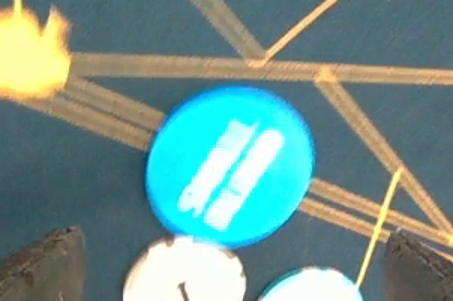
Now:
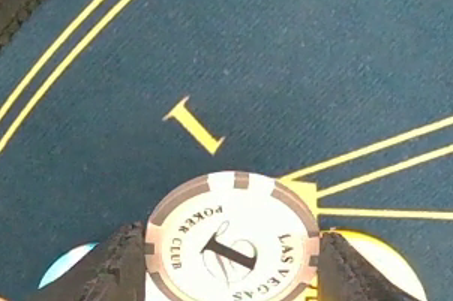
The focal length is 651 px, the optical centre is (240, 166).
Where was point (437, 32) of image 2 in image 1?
out of view
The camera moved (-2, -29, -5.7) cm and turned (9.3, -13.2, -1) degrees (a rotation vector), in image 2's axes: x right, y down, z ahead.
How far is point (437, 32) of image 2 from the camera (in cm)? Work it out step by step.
Match in image 1: out of view, so can't triangulate
Depth by eye ≈ 16.1 cm
